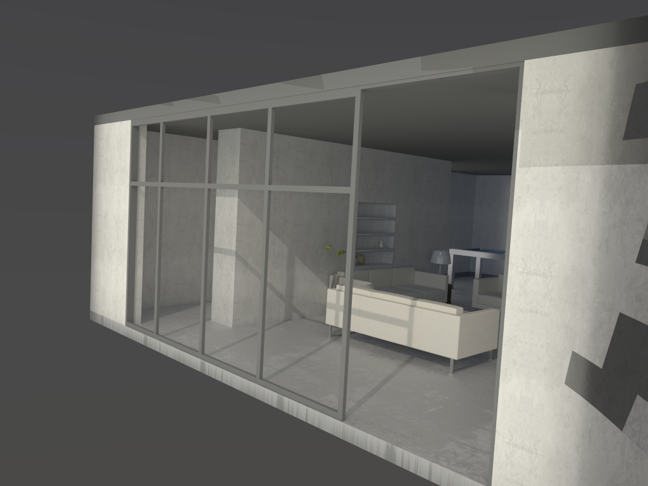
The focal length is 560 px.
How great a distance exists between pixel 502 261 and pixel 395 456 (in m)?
10.2

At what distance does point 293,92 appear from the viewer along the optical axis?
459cm

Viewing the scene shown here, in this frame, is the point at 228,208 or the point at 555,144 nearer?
the point at 555,144

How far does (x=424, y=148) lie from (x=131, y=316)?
4.63 meters

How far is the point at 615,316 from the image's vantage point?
2831 mm

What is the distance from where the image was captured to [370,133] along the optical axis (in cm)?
681

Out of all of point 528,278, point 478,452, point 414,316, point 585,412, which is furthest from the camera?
point 414,316

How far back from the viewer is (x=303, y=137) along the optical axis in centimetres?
753

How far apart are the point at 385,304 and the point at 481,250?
6498 mm

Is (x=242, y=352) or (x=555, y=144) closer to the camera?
(x=555, y=144)

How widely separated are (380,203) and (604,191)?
6031 mm

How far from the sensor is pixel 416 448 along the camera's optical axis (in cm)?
383

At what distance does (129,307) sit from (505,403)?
5.00 meters

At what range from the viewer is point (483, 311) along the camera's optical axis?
19.3 ft

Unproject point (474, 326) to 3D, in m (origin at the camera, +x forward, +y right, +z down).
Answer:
(5.74, 1.54, 0.86)

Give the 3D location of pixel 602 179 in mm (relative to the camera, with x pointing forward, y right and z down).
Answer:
(2869, 1422, -325)

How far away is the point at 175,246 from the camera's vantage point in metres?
8.26

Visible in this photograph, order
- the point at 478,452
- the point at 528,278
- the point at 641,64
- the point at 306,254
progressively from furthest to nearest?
the point at 306,254
the point at 478,452
the point at 528,278
the point at 641,64

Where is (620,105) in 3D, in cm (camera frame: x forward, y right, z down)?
(280, 148, -69)

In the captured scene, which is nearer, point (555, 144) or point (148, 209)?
point (555, 144)

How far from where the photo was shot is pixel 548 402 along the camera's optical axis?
121 inches

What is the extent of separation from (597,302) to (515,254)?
1.67 ft

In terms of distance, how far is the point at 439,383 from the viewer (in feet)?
17.3
